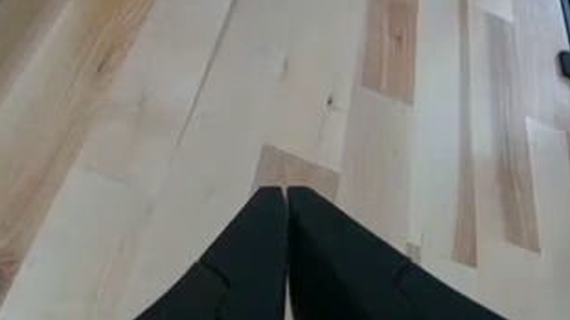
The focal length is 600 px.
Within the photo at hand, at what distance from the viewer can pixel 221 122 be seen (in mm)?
330

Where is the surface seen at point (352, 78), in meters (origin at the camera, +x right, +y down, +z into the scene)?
(0.043, -0.054, 0.389)

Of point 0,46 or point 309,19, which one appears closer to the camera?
point 0,46

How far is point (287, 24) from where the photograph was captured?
39.3cm

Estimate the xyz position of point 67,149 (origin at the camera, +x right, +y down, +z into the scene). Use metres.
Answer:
(-0.107, -0.005, 0.284)

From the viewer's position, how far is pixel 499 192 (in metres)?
0.386

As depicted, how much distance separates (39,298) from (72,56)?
134mm

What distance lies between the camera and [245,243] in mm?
81

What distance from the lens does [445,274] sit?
33.5 cm

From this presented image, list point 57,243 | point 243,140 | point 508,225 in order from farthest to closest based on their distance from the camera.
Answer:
point 508,225 → point 243,140 → point 57,243

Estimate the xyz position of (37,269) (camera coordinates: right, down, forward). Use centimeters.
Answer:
(-10.6, 4.7, 25.0)

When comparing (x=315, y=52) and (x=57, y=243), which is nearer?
(x=57, y=243)

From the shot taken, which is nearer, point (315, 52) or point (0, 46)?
point (0, 46)

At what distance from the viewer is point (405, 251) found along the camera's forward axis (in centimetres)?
33.3

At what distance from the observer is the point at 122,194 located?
283 mm

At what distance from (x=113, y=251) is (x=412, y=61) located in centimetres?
25.3

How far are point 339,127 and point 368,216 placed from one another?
5.8 cm

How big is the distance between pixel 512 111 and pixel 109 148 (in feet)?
0.946

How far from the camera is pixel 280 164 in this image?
0.330 m

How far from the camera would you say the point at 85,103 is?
0.301 metres

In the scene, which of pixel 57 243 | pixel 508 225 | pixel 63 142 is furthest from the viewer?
pixel 508 225

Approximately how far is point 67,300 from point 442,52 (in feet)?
1.035

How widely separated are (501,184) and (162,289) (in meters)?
0.230
